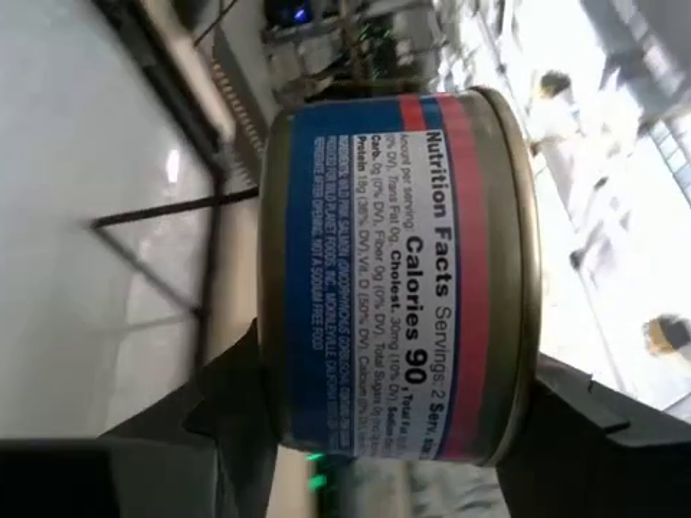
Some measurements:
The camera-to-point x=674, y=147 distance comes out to 3.270m.
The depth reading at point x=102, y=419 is 0.387m.
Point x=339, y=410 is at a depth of 0.083m.
